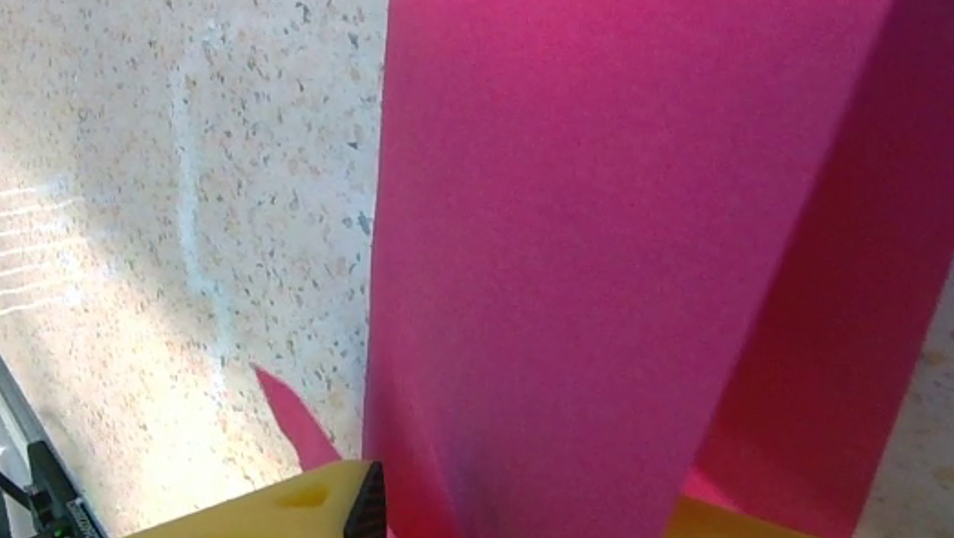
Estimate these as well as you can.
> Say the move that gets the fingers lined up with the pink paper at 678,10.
right: 0.8 inches and up: 2.4 inches
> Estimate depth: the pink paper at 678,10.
~2.7 inches
